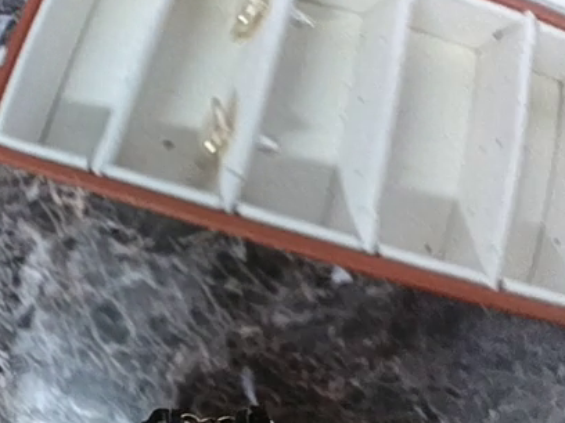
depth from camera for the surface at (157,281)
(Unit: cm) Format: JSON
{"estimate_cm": 10.1}
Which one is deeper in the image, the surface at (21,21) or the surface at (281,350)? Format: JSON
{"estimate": "surface at (281,350)"}
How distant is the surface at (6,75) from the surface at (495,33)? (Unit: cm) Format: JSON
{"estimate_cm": 10.2}
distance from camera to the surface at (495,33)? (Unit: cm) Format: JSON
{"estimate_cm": 9.2}
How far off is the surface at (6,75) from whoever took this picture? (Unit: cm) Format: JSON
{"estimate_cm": 7.9}
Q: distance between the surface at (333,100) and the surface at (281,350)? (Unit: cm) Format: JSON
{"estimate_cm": 5.5}
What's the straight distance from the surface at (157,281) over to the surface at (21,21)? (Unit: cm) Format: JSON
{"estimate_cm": 6.3}
